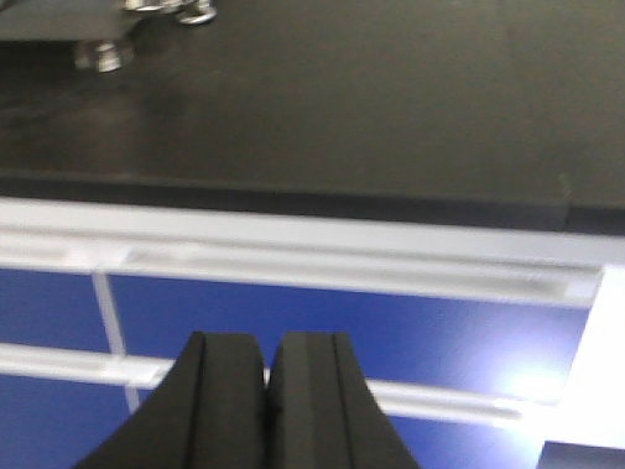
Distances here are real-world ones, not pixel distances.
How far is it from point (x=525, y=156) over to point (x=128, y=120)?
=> ~31.1 cm.
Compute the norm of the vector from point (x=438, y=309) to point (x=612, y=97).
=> ~22.3 cm.
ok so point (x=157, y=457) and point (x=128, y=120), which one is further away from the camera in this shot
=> Point (x=128, y=120).
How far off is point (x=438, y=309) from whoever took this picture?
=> ~49.9 cm.
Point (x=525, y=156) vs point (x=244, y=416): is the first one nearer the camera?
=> No.
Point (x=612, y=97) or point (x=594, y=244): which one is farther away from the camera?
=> Point (x=612, y=97).
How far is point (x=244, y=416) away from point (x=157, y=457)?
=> ~1.9 cm.
